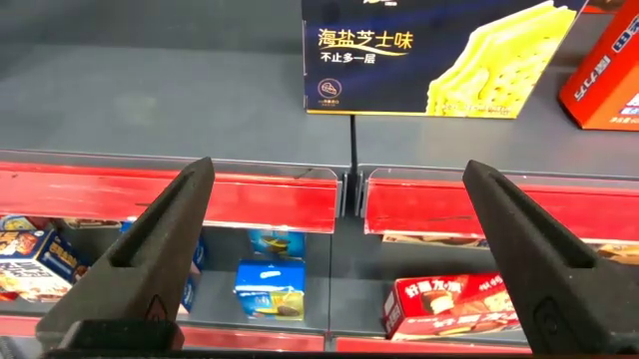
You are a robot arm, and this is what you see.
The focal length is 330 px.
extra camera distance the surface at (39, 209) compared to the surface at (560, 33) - 35mm.
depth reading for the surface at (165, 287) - 82mm.
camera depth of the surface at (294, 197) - 217mm.
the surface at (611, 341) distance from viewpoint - 63mm.
